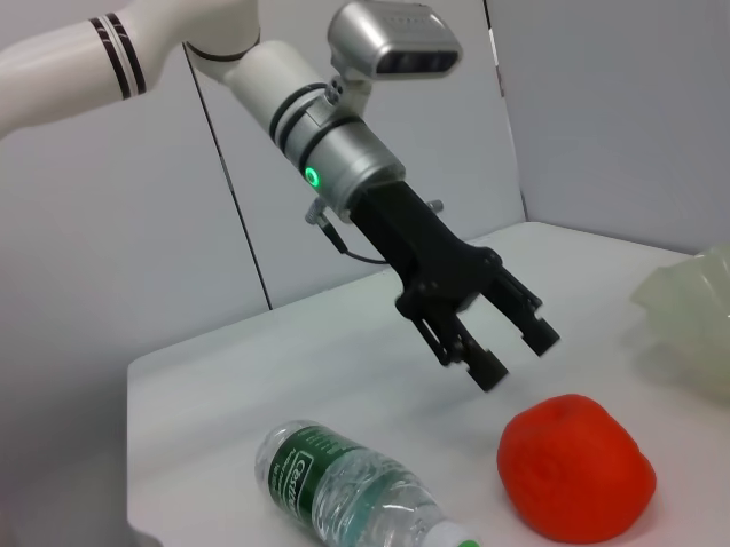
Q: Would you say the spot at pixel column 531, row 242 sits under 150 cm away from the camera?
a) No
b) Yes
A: b
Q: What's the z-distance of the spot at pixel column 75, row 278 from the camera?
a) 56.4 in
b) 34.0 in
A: b
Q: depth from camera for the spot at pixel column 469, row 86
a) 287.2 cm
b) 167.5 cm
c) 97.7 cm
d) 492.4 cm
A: c
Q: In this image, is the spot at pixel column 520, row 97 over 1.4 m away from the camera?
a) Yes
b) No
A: b
